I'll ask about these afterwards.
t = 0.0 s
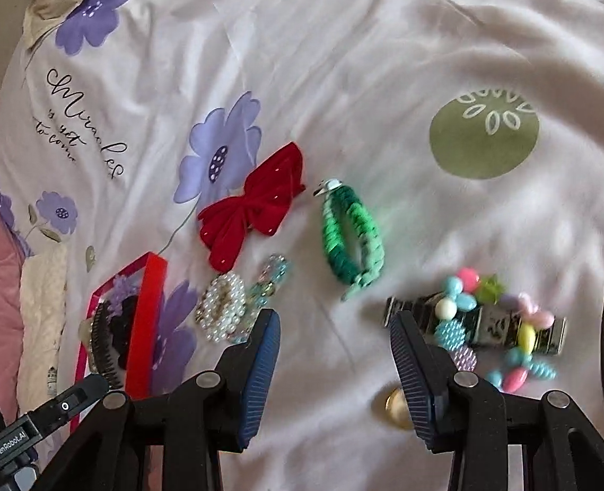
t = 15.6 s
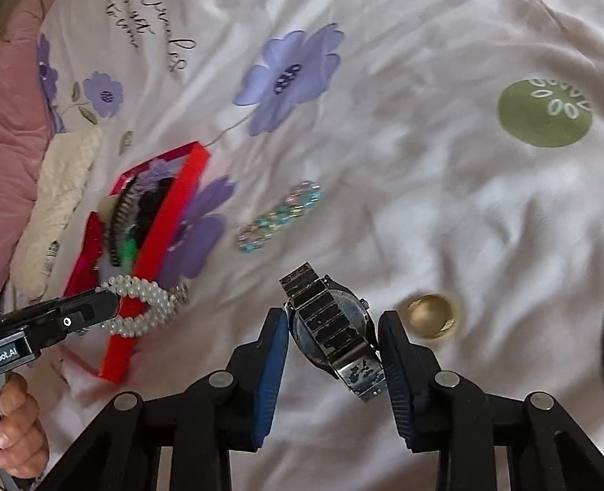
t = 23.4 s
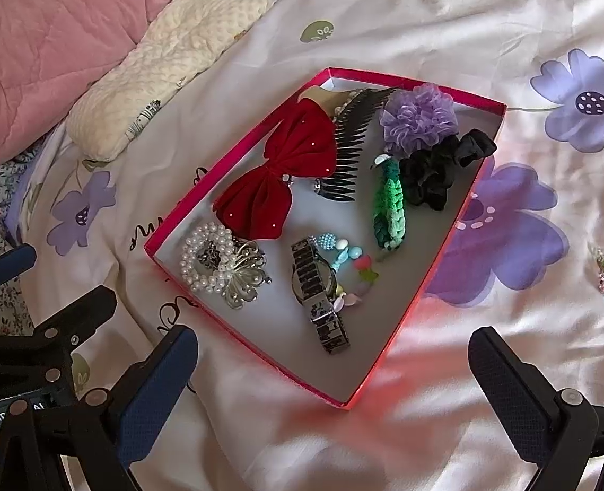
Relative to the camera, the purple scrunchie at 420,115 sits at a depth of 251 millimetres.
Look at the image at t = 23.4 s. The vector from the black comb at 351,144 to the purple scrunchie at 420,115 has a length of 71 millimetres.
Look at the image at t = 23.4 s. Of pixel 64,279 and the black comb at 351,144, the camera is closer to the black comb at 351,144.
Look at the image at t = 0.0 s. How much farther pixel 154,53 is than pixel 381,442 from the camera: 254 millimetres.
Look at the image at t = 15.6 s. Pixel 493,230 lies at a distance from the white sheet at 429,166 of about 61 millimetres.
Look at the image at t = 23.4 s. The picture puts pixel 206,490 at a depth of 168 millimetres.
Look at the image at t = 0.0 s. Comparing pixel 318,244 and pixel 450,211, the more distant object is pixel 318,244.
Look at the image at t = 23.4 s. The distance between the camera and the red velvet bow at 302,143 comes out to 252 millimetres.
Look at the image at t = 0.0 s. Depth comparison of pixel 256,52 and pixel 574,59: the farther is pixel 256,52.
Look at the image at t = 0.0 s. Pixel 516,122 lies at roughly 139 millimetres from the camera.
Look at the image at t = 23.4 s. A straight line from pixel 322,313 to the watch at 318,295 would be 12 millimetres long.
